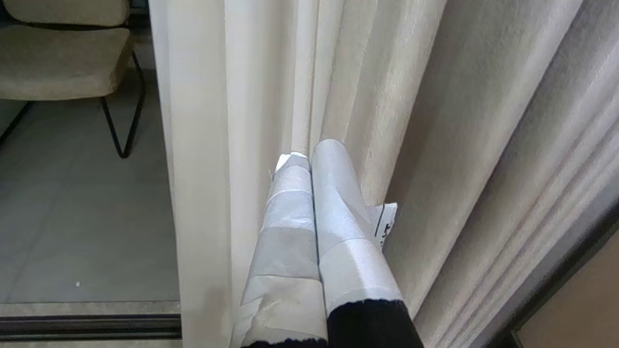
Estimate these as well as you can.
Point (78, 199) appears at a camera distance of 151.7 centimetres.
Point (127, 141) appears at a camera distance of 177.2 centimetres.
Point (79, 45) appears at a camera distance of 163.9 centimetres.
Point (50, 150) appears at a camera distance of 168.5 centimetres.
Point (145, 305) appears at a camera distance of 125.0 centimetres.
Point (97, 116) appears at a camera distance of 190.4 centimetres.
